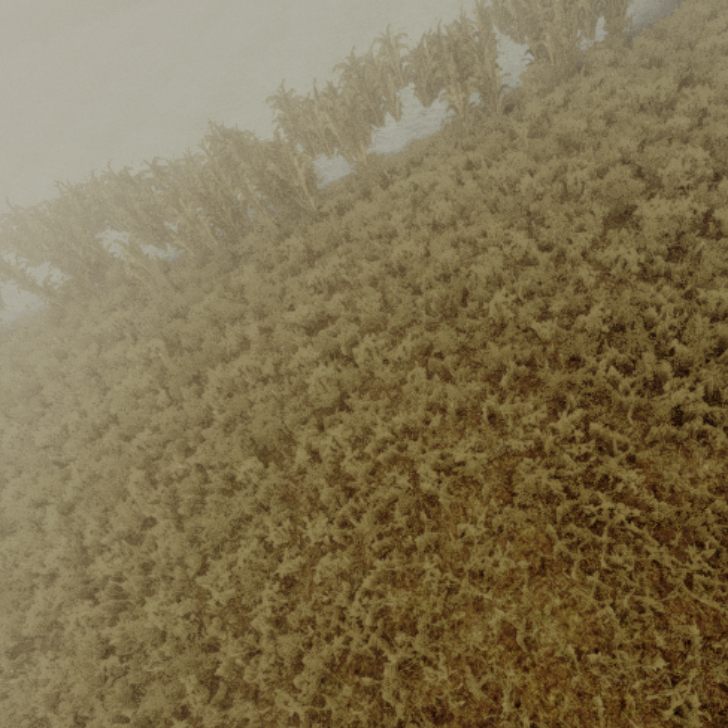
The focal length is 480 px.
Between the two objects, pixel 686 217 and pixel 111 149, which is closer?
pixel 686 217

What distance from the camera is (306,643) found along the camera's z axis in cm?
690

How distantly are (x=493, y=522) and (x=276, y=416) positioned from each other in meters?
4.09

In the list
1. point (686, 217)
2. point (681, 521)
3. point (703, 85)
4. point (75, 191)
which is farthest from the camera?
point (75, 191)

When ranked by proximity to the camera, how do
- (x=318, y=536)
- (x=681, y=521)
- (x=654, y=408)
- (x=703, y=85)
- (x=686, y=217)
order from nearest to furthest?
(x=681, y=521)
(x=654, y=408)
(x=318, y=536)
(x=686, y=217)
(x=703, y=85)

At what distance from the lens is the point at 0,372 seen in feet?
42.0

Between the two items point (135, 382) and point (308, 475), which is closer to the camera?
point (308, 475)

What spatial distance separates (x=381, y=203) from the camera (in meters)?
10.9

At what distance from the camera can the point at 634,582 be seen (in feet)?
19.4

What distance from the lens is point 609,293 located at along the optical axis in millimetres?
7345

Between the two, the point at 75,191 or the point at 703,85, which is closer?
the point at 703,85

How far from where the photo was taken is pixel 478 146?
10.9m

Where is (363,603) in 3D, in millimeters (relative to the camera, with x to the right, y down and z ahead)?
(2, 3256, 6630)

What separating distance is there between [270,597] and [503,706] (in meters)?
3.57

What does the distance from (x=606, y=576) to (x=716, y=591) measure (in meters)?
1.18

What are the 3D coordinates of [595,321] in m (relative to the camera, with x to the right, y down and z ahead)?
(3.77, -0.70, 7.59)

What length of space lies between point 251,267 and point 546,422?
24.5ft

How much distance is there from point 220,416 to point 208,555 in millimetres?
2492

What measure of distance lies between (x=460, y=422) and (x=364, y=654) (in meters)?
3.55

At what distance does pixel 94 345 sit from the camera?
11404mm

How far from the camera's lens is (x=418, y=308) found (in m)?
9.43

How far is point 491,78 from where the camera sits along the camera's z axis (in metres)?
11.0
